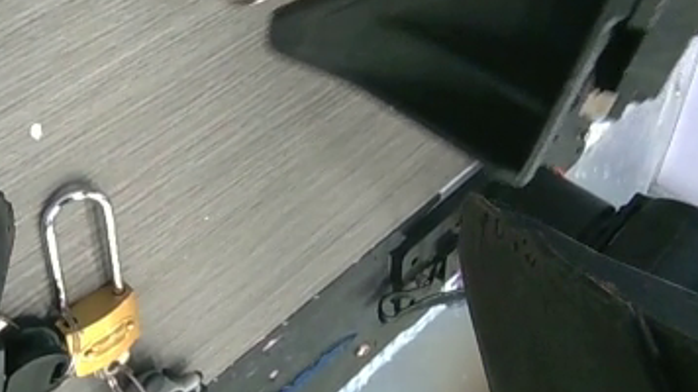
Input: Does the brass padlock at (99,328) fit in 4.7 cm of space side to side? Format: JSON
Output: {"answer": true}
